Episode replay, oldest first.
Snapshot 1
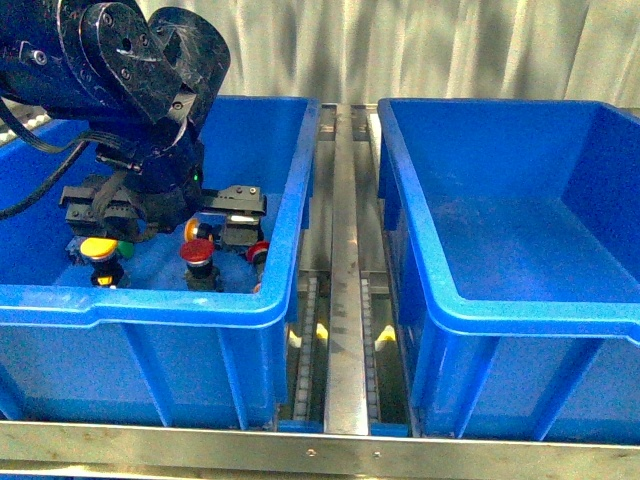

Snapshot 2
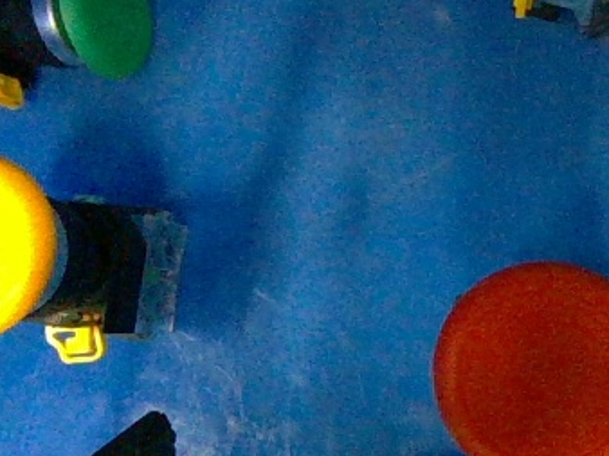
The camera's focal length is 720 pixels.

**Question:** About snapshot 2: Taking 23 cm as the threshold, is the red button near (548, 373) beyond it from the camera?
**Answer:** no

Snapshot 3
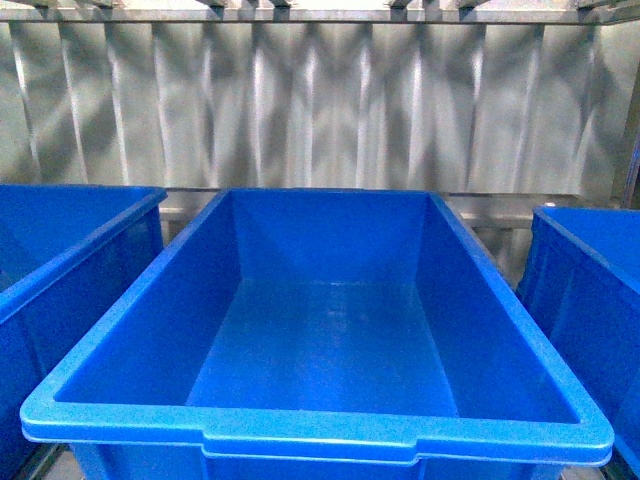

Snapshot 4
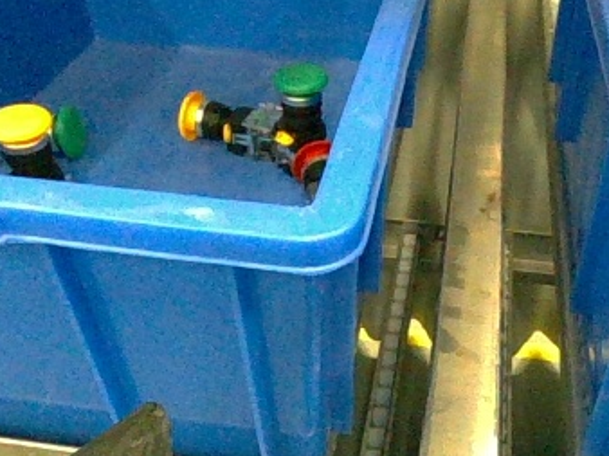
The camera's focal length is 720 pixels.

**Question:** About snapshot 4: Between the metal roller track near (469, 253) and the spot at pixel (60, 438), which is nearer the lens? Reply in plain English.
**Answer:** The spot at pixel (60, 438), it seems.

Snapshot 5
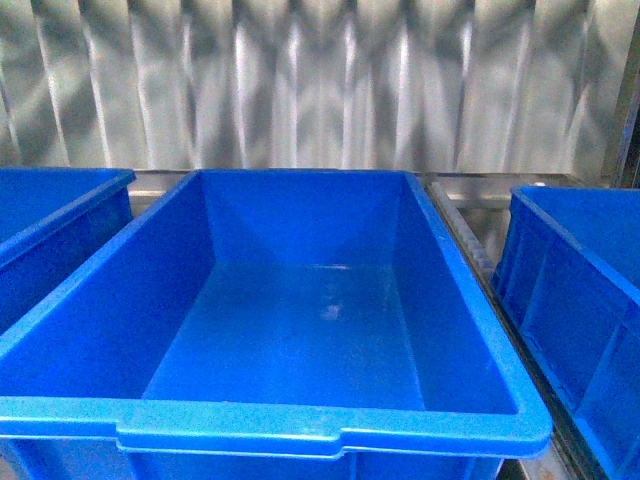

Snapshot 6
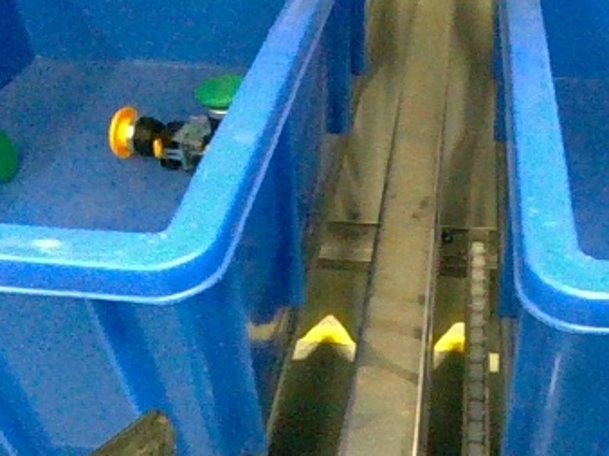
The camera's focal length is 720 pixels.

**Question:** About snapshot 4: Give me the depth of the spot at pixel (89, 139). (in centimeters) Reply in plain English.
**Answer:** The camera is 59.6 cm from the spot at pixel (89, 139).

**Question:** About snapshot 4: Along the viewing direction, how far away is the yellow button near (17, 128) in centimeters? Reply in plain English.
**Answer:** It's roughly 48.9 cm from the lens.

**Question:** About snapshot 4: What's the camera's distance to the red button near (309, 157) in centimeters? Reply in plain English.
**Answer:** Estimated at 51.7 cm.

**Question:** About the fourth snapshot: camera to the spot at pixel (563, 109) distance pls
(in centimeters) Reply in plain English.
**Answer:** Roughly 50.3 cm from the viewpoint.

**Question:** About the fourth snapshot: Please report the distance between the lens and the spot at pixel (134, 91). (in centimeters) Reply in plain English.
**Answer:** About 65.8 cm.

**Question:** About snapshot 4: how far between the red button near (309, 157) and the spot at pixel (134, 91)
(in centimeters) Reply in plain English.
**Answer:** About 21.6 cm, straight-line.

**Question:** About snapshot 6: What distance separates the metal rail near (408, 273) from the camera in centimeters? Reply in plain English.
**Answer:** I'd estimate 40.1 cm.

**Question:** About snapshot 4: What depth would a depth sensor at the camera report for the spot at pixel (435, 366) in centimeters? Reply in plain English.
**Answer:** Roughly 34.8 cm.

